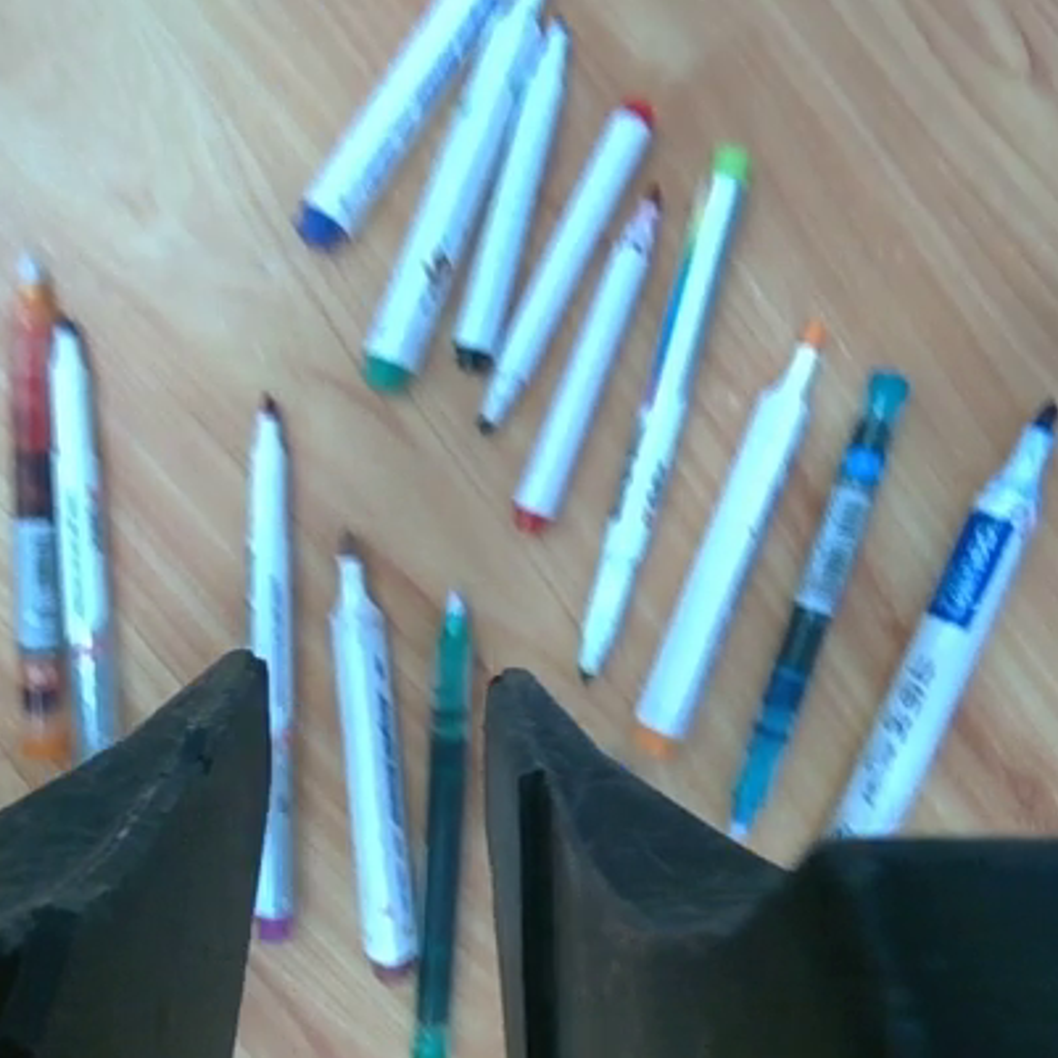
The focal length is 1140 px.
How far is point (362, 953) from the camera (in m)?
0.288
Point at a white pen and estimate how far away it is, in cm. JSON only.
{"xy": [650, 460], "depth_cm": 27.2}
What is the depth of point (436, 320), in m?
0.276
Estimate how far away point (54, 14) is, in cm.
27.0
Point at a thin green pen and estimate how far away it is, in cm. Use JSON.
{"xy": [449, 703], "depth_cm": 27.6}
